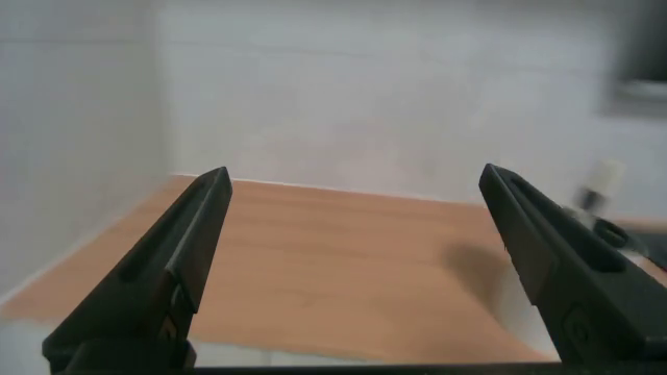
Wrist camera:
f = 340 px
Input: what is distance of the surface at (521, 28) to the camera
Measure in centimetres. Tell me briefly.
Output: The surface at (521, 28) sits 83.2 centimeters from the camera.
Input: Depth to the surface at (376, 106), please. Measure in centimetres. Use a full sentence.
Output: By my estimate, the surface at (376, 106) is 94.2 centimeters from the camera.
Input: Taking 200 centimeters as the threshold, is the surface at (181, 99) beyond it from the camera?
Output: No.
